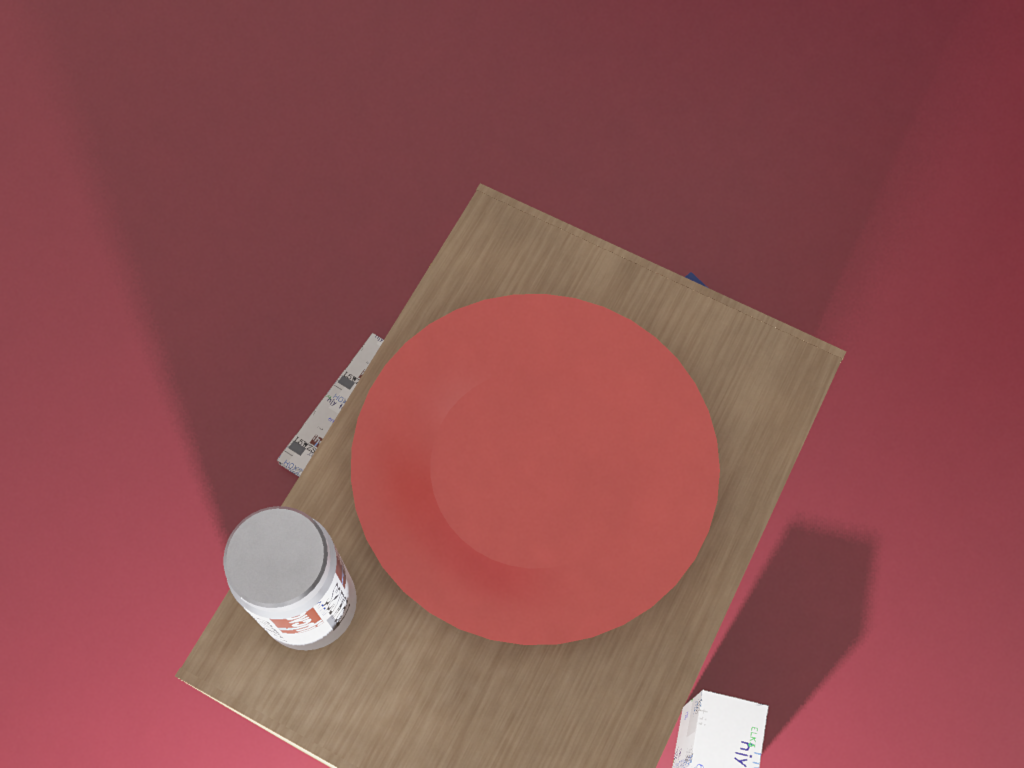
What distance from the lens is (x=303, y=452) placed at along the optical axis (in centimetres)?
134.1

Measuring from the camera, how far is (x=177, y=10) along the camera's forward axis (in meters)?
1.588

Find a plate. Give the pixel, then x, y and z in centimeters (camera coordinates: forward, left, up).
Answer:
(535,469), at (80.7, -1.6, -5.8)

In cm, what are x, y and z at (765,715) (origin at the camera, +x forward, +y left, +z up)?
(112.1, -23.9, -31.2)

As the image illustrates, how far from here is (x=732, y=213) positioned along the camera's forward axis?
148.0 cm

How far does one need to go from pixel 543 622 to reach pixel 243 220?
2.851ft

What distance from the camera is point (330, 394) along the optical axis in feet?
4.487

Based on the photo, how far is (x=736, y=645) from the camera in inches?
50.39

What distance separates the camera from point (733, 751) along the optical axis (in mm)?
1109

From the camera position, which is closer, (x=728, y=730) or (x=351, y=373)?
(x=728, y=730)

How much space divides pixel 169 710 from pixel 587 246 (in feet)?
2.336

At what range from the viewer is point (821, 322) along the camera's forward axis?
1.425m

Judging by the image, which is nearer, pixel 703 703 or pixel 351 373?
pixel 703 703

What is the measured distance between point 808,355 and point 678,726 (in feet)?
1.818

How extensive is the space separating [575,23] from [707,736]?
0.943m

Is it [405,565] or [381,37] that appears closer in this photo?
[405,565]

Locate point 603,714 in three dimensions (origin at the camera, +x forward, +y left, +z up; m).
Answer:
(0.751, -0.058, -0.208)

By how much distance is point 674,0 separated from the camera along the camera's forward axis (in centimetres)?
160.3
